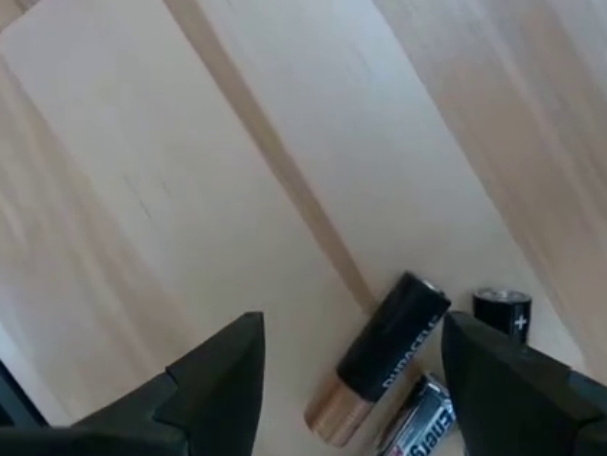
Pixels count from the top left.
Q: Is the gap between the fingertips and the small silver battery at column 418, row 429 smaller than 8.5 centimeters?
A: Yes.
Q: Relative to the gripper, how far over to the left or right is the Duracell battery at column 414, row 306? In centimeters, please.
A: Right by 1.6 centimeters.
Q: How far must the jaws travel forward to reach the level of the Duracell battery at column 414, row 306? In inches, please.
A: Around 0.3 inches.
